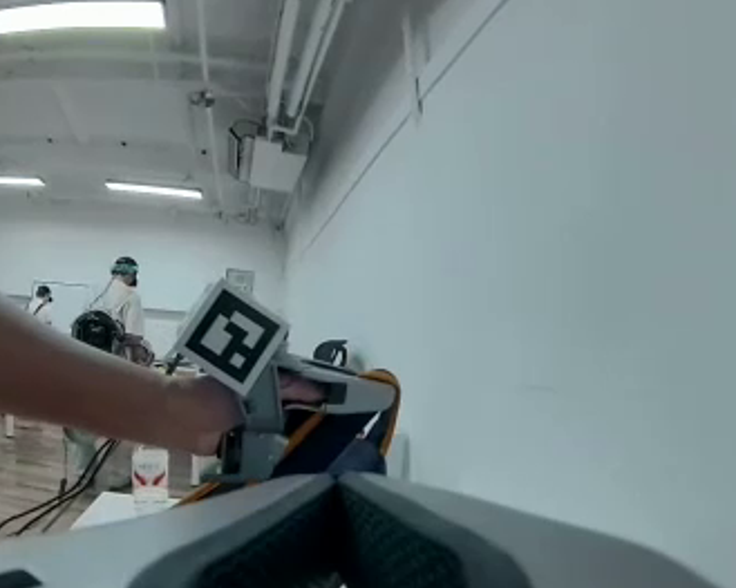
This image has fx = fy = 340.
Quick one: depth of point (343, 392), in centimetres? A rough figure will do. roughly 27 cm
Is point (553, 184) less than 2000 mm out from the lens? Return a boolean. true
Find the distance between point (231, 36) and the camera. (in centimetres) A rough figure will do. roughly 227 cm
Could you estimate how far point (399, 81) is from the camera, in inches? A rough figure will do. roughly 61 in
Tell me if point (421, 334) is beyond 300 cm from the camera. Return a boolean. false
